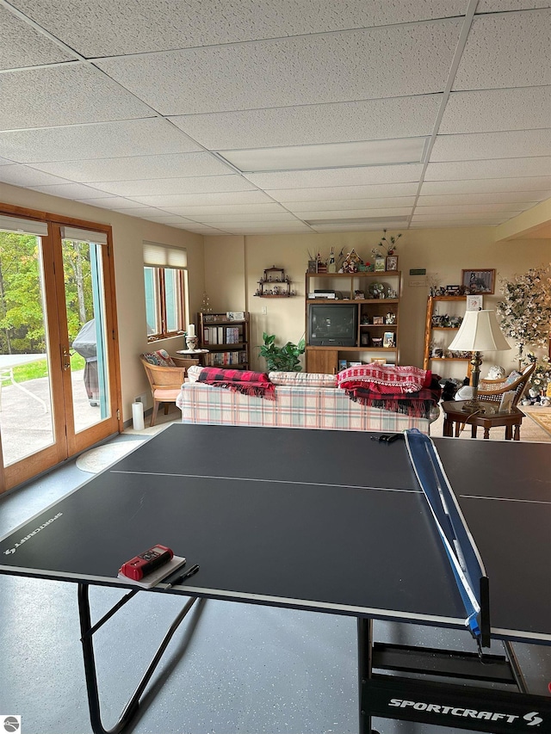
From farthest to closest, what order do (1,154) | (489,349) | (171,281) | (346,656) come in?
(171,281) > (489,349) > (1,154) > (346,656)

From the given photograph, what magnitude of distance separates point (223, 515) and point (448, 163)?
2.71 metres

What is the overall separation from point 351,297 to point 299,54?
5.52 m

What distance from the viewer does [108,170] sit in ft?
10.7

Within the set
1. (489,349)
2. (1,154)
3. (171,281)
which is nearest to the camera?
(1,154)

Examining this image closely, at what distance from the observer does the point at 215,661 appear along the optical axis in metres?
2.06

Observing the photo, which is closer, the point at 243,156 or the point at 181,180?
the point at 243,156

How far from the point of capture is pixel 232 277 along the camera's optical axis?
25.3 feet

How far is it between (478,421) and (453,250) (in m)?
4.03

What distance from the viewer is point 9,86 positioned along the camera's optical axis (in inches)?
73.4

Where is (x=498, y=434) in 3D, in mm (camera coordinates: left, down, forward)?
(-2409, 736, 5199)

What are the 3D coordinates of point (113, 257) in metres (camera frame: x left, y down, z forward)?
(1.72, -1.16, 5.09)

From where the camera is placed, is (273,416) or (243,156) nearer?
(243,156)

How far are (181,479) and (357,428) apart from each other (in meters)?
2.22

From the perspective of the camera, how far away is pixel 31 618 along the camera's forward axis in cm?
237

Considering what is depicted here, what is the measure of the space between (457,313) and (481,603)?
258 inches

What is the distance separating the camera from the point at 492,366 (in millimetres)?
6984

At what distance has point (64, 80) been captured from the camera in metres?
1.82

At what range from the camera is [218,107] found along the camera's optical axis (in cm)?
213

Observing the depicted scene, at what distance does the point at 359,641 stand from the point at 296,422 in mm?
2617

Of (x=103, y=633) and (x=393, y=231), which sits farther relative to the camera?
(x=393, y=231)

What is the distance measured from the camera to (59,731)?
1.76 m

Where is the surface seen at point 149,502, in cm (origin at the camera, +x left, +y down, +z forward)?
(47, 51, 180)
